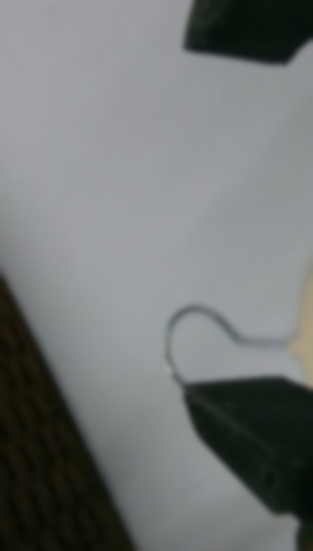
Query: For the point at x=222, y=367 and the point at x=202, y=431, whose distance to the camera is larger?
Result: the point at x=222, y=367
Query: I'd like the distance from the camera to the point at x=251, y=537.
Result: 22.9cm
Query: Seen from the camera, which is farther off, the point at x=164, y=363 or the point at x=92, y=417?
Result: the point at x=92, y=417
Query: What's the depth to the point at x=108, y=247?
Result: 27.8cm
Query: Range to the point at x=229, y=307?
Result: 22.7cm
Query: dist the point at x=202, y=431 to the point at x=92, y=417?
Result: 22.3cm
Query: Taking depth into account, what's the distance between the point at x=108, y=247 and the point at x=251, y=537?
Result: 17.6cm
